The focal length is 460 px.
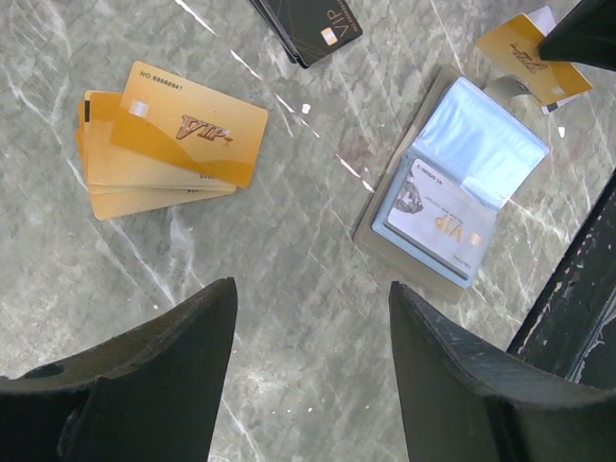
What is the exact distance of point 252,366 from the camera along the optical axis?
303 millimetres

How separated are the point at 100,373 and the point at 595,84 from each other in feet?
1.601

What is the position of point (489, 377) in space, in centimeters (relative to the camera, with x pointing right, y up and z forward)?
(2.9, -2.4, 7.2)

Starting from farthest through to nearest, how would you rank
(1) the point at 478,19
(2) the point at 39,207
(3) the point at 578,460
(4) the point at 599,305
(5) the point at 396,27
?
(4) the point at 599,305, (1) the point at 478,19, (5) the point at 396,27, (2) the point at 39,207, (3) the point at 578,460

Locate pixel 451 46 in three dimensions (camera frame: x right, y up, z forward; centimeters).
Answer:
(11.5, 14.9, 36.4)

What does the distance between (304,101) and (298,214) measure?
7.9 cm

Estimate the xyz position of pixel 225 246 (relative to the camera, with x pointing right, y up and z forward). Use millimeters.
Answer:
(-53, -10, 300)

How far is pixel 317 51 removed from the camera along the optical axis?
31.8 centimetres

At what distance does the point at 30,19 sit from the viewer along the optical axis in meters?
0.267

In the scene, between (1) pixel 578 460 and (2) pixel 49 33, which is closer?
(1) pixel 578 460

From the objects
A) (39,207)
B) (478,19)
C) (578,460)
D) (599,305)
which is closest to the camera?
(578,460)

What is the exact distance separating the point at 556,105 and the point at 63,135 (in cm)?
39.0

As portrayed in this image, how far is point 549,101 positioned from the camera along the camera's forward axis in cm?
37.1

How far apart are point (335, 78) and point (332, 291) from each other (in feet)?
0.500

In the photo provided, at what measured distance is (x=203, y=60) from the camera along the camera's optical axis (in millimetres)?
299

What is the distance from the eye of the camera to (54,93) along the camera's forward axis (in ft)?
0.885

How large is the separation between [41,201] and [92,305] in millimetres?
66

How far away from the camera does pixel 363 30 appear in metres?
0.338

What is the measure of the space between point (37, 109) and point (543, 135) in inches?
15.12

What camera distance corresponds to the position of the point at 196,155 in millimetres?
288

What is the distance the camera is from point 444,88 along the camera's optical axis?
14.18 inches

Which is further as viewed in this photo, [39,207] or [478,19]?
[478,19]

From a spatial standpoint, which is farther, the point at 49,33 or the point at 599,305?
the point at 599,305
